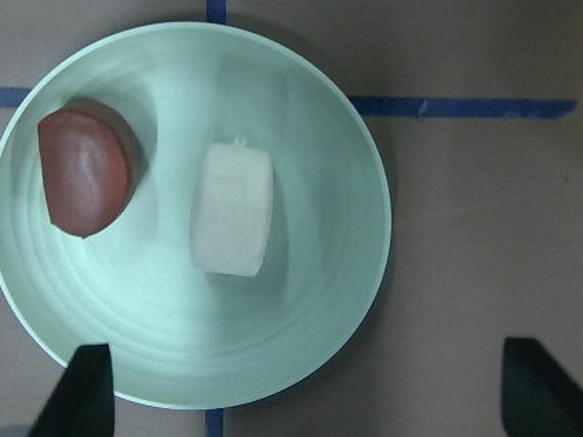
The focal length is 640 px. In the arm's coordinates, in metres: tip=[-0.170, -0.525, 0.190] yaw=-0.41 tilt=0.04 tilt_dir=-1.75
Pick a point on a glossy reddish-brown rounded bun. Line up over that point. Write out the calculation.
Glossy reddish-brown rounded bun: pixel (91, 155)
Where the gripper would land: (276, 187)
Gap right in the image: about -0.085 m
Gap up in the image: about 0.026 m
Image right, in the arm's axes = (cos(yaw), sin(yaw)) = (cos(-0.41), sin(-0.41)) = (0.917, -0.399)
Image up, in the arm's axes = (-sin(yaw), cos(yaw)) = (0.399, 0.917)
Move = gap right * image right + gap up * image up = -0.085 * (0.917, -0.399) + 0.026 * (0.399, 0.917) = (-0.068, 0.058) m
New position = tip + move = (-0.170, -0.525) + (-0.068, 0.058) = (-0.238, -0.467) m
Length of the move = sqrt((-0.068)^2 + 0.058^2) = 0.089 m
Lined up before moving (within 0.02 m)? 0.089 >= 0.02, so no
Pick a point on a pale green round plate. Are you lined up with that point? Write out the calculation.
Pale green round plate: pixel (201, 341)
Where the gripper would land: (276, 187)
Gap right in the image: about -0.041 m
Gap up in the image: about -0.086 m
Image right, in the arm's axes = (cos(yaw), sin(yaw)) = (cos(-0.41), sin(-0.41)) = (0.917, -0.399)
Image up, in the arm's axes = (-sin(yaw), cos(yaw)) = (0.399, 0.917)
Move = gap right * image right + gap up * image up = -0.041 * (0.917, -0.399) + (-0.086) * (0.399, 0.917) = (-0.072, -0.063) m
New position = tip + move = (-0.170, -0.525) + (-0.072, -0.063) = (-0.242, -0.588) m
Length of the move = sqrt((-0.072)^2 + (-0.063)^2) = 0.096 m
Lined up (within 0.02 m)? 0.096 >= 0.02, so no
